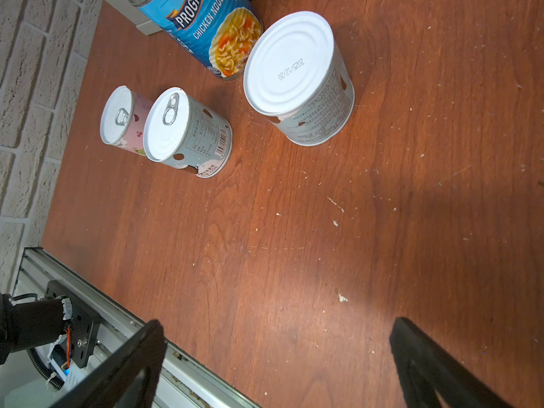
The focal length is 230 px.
the spot at pixel x=36, y=205 camera depth (cm) = 59.4
the spot at pixel x=466, y=386 depth (from camera) (cm) = 6.0
real distance the spot at pixel x=272, y=306 to the blue Progresso can at x=209, y=31 (cm) = 25.5
